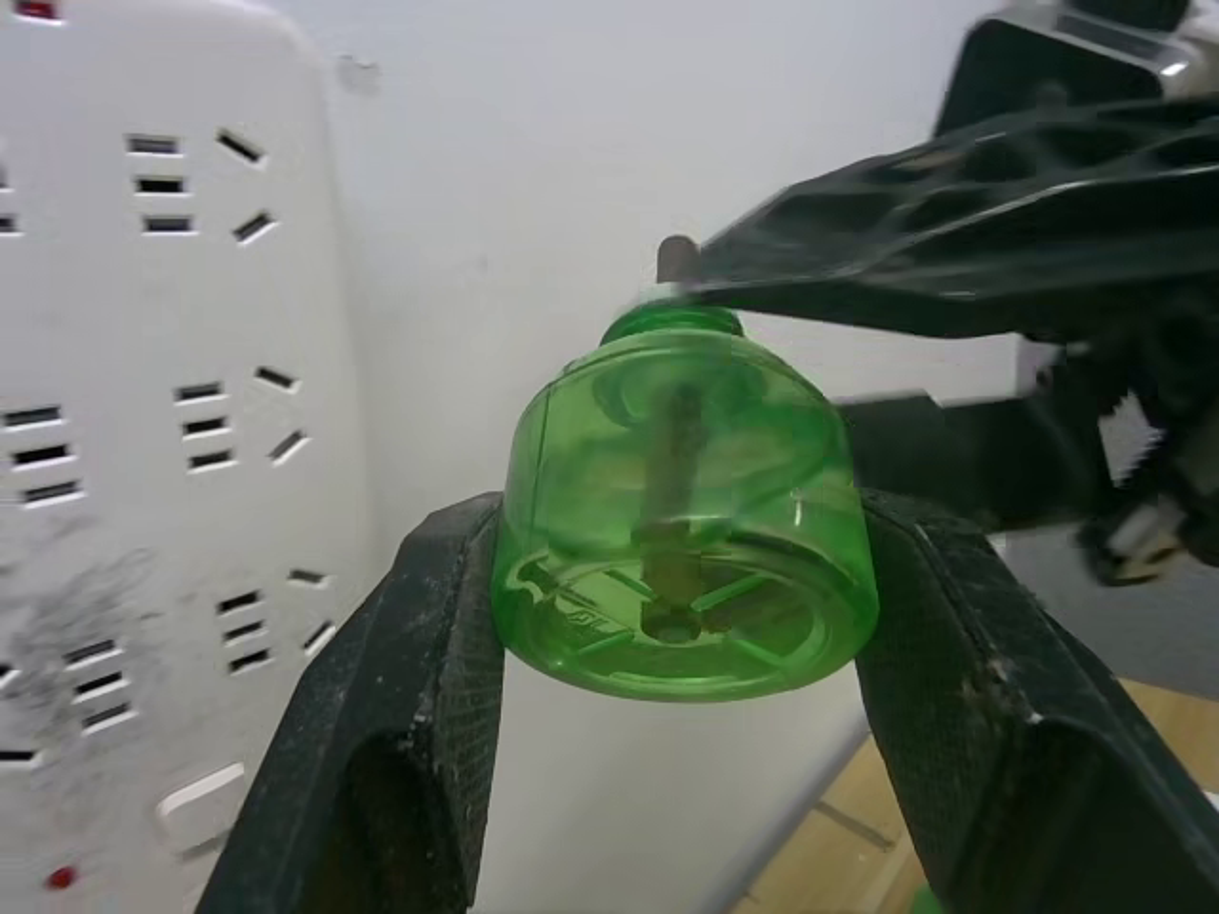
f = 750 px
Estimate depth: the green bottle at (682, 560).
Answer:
3in
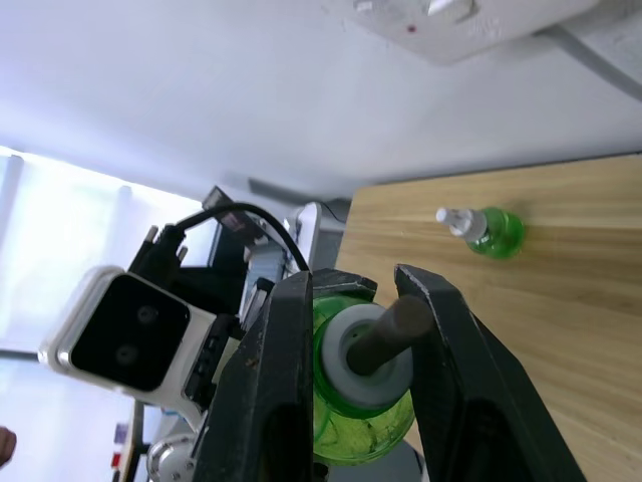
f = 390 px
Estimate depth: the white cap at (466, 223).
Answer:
13in
